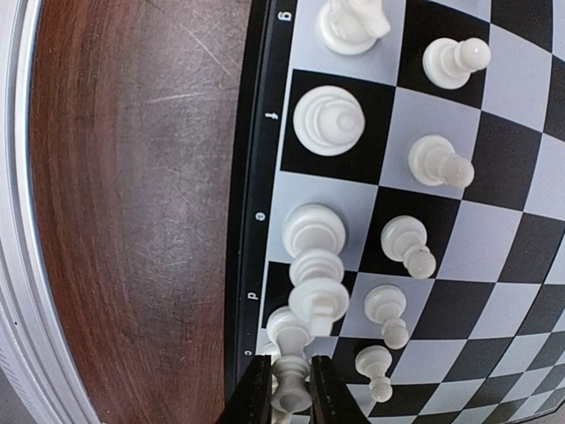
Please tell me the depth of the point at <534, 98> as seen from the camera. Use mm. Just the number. 77
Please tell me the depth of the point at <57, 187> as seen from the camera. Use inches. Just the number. 4.5
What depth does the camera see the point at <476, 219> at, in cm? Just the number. 9.3
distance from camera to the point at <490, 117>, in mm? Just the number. 81
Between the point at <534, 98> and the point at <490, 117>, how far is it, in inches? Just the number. 0.9
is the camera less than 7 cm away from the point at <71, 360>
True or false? False.
